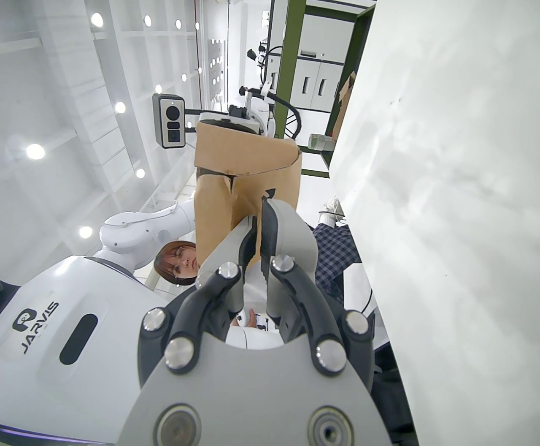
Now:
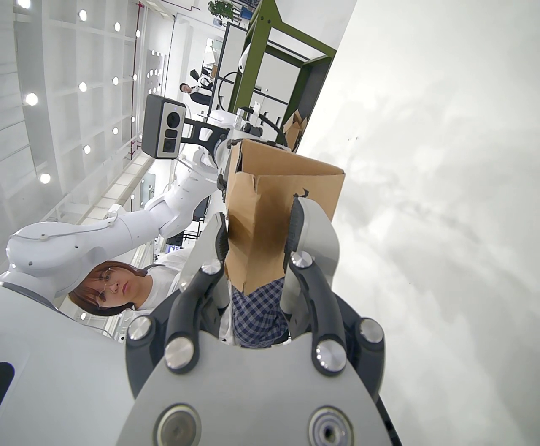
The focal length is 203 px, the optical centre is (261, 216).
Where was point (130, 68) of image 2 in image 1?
[195, 61]
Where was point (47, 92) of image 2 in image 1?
[131, 99]
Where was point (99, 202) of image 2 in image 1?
[183, 190]
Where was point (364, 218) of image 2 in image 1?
[405, 194]
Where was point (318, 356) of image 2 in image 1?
on the gripper
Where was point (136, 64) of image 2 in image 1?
[199, 56]
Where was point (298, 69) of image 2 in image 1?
[351, 24]
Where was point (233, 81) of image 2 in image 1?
[280, 53]
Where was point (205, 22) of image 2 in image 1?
out of view
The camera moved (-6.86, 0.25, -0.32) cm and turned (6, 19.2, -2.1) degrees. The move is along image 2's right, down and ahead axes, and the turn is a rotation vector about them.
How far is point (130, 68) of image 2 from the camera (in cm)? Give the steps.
In image 1: (195, 61)
Lens distortion: too large to triangulate
Depth ≈ 512.4 cm
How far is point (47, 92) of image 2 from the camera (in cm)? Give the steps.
In image 1: (131, 99)
Lens distortion: too large to triangulate
Depth ≈ 322.9 cm
